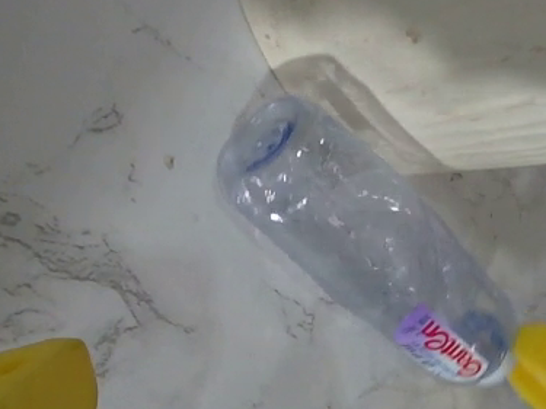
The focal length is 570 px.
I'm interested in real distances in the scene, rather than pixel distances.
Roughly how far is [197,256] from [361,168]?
0.07 metres

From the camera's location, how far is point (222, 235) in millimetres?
220

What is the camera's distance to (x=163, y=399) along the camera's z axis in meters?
0.20

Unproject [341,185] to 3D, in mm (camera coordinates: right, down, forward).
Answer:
(25, -7, 202)

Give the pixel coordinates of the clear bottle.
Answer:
(360, 248)

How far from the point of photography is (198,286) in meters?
0.21

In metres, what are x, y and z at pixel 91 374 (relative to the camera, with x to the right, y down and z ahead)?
(-0.030, 0.028, 0.098)

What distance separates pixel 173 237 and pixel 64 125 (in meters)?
0.05

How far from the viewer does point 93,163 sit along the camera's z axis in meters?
0.19

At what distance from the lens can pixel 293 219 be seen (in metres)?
0.21

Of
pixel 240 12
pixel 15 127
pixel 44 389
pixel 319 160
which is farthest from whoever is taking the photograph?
pixel 240 12

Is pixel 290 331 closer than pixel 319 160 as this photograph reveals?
No

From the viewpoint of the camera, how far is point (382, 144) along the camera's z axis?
0.819ft

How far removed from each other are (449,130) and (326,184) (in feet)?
0.19

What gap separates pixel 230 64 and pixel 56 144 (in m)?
0.08

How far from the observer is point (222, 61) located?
0.23m

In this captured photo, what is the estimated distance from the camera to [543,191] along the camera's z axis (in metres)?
0.44

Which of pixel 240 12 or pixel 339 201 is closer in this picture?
pixel 339 201
